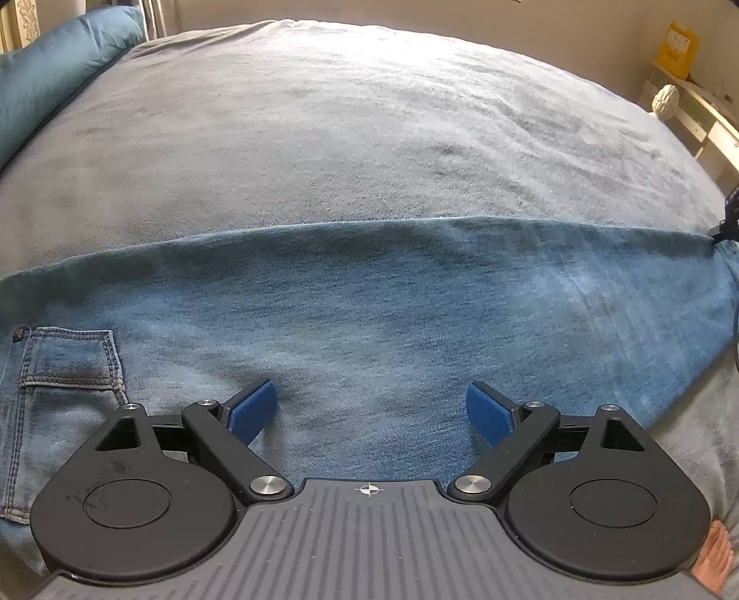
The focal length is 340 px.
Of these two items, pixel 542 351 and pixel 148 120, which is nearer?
pixel 542 351

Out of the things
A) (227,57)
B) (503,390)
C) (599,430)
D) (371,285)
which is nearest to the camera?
(599,430)

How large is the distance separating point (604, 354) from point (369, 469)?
0.16 meters

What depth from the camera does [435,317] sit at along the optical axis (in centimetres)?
18.5

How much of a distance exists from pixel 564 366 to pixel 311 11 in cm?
143.9

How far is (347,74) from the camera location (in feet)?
1.22

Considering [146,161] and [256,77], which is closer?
[146,161]

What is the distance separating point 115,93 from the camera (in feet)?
1.11

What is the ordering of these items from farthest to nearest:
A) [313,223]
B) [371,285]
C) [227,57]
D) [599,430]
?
[227,57], [313,223], [371,285], [599,430]

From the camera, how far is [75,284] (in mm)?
156

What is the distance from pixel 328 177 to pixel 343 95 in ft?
0.52

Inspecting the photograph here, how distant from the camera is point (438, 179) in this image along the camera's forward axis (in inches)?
10.24

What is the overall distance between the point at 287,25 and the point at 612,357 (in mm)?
771

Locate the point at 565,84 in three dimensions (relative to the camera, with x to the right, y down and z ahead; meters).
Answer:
(0.400, -0.456, 0.527)

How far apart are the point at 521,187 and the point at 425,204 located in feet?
0.34

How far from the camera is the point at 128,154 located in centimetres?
25.4

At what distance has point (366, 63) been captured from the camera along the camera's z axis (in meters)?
0.40

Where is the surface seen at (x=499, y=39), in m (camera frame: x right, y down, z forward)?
(0.516, -1.067, 1.023)

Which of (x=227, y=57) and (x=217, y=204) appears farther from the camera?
(x=227, y=57)

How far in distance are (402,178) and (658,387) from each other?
249 millimetres

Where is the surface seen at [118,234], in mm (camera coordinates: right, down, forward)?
(-188, -52, 202)

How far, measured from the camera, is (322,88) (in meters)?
0.34

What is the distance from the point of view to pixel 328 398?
0.15 metres
